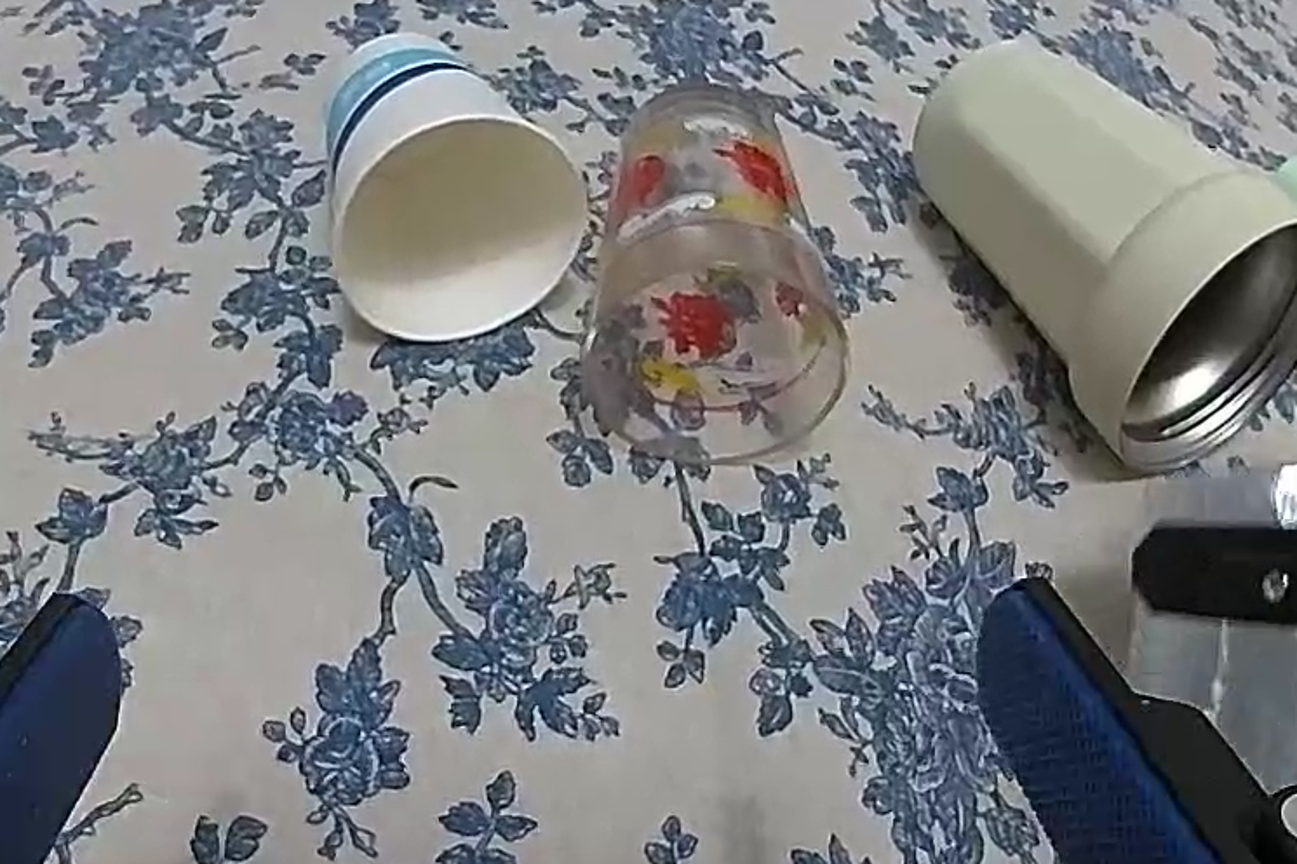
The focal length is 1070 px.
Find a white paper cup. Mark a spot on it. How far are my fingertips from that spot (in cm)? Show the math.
Where the fingertips would meet: pixel (550, 575), depth ≈ 13.1 cm
White paper cup: pixel (462, 208), depth ≈ 28.6 cm
Ahead = object depth - fingertip depth = 28.6 - 13.1 = 15.5 cm
Right of the fingertips ≈ -2.4 cm
Down from the fingertips ≈ -5.8 cm
Total distance = √(ahead² + right² + down²) = √(15.5² + (-2.4)² + (-5.8)²) = 16.7 cm
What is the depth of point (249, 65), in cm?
41.1
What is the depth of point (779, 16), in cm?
47.9
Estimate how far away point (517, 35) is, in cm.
44.4
